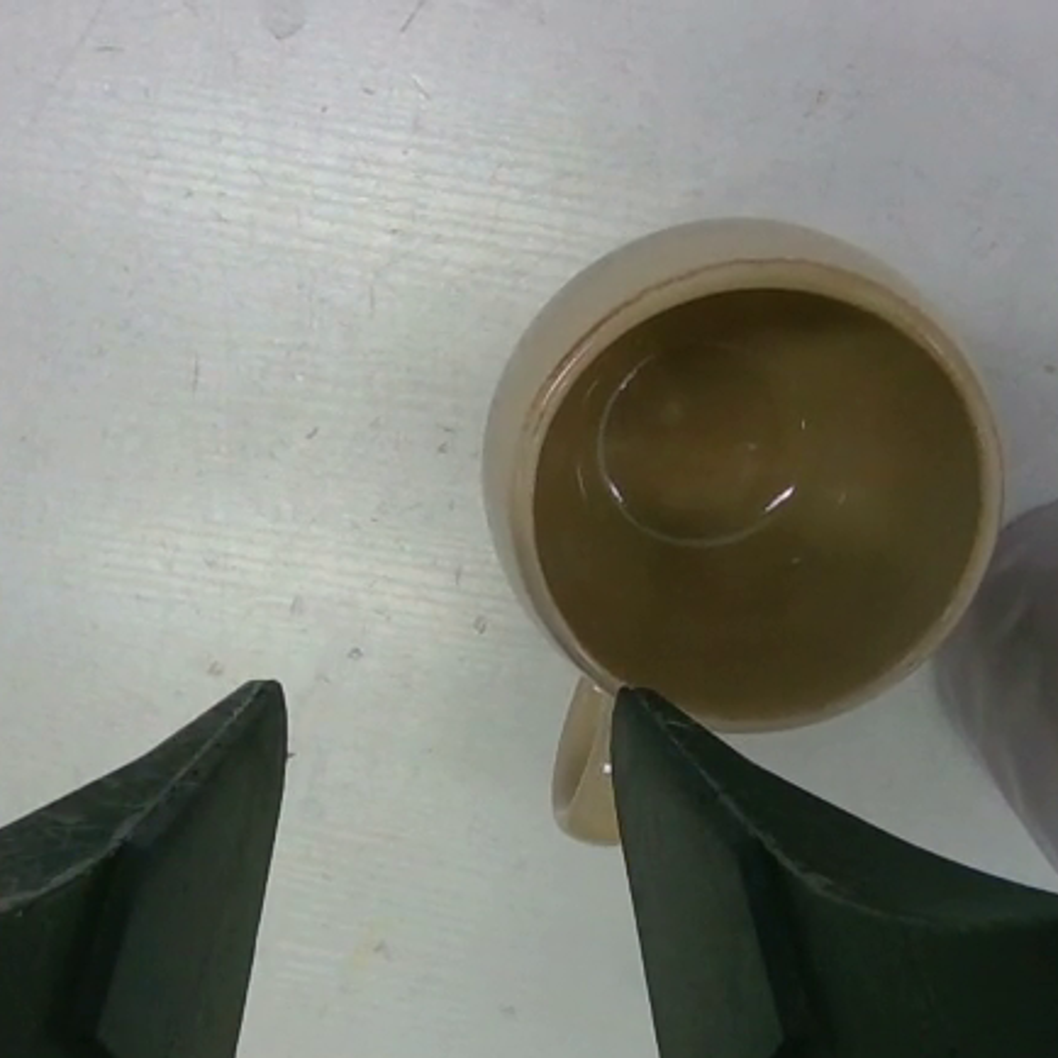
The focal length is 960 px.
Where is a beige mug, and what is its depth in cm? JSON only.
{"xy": [744, 457], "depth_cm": 24.5}
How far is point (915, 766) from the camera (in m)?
0.27
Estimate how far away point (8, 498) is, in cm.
27.9
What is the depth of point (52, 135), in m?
0.25
